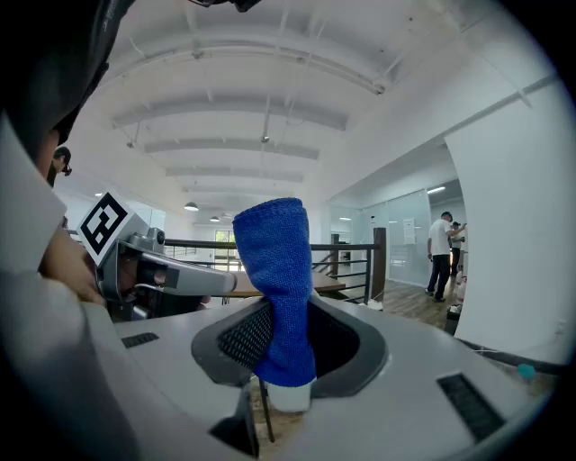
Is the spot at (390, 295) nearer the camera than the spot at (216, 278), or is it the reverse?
The spot at (216, 278)
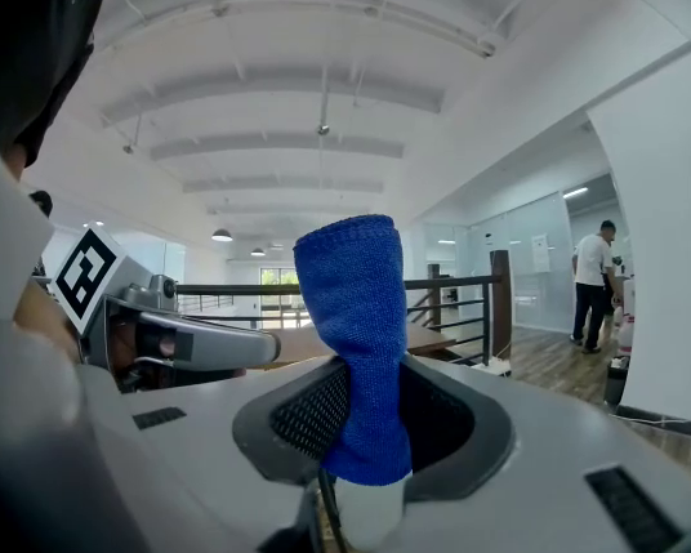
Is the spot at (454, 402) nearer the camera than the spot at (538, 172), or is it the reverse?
The spot at (454, 402)
